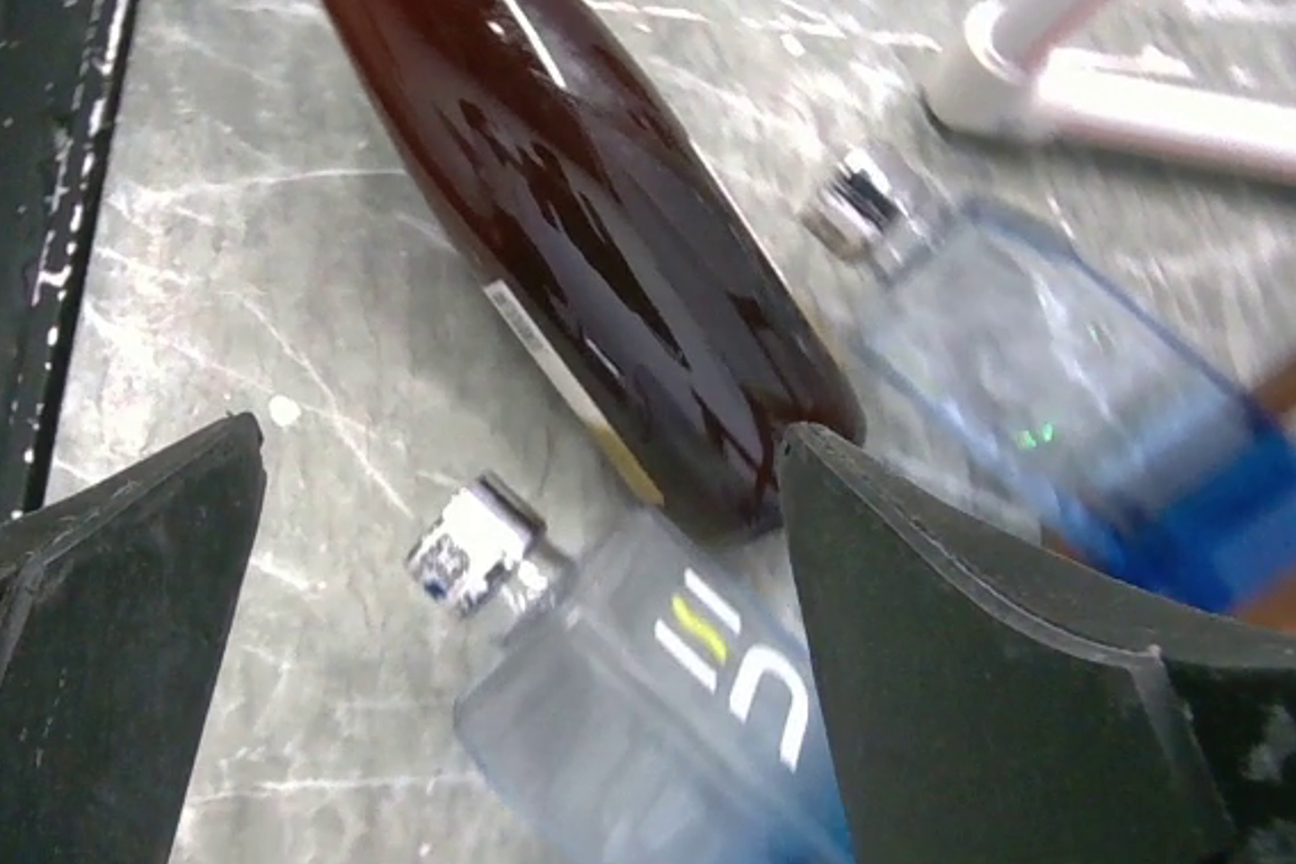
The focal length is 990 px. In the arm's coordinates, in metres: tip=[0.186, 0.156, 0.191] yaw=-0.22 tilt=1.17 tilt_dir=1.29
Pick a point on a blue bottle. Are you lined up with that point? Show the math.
Blue bottle: at (1087, 409)
Going straight down, the gripper lands at: (481, 520)
Offset right in the picture ≈ 0.177 m
Offset up in the picture ≈ 0.034 m
Picture right, in the arm's axes = (cos(yaw), sin(yaw)) = (cos(-0.22), sin(-0.22)) = (0.976, -0.218)
Picture up, in the arm's axes = (-sin(yaw), cos(yaw)) = (0.218, 0.976)
Move = offset right × picture right + offset up × picture up = 0.177 × (0.976, -0.218) + 0.034 × (0.218, 0.976) = (0.180, -0.005) m
Goal = tip + move = (0.186, 0.156) + (0.180, -0.005) = (0.366, 0.151) m
Distance to move = √(0.180² + (-0.005)²) = 0.180 m
Lined up (within 0.02 m)? 0.180 ≥ 0.02, so no
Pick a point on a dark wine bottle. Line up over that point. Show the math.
Dark wine bottle: at (637, 295)
Going straight down, the gripper lands at: (481, 520)
Offset right in the picture ≈ 0.039 m
Offset up in the picture ≈ 0.056 m
Picture right, in the arm's axes = (cos(yaw), sin(yaw)) = (cos(-0.22), sin(-0.22)) = (0.976, -0.218)
Picture up, in the arm's axes = (-sin(yaw), cos(yaw)) = (0.218, 0.976)
Move = offset right × picture right + offset up × picture up = 0.039 × (0.976, -0.218) + 0.056 × (0.218, 0.976) = (0.050, 0.046) m
Goal = tip + move = (0.186, 0.156) + (0.050, 0.046) = (0.236, 0.202) m
Distance to move = √(0.050² + 0.046²) = 0.068 m
Lined up before the move (within 0.02 m)? 0.068 ≥ 0.02, so no
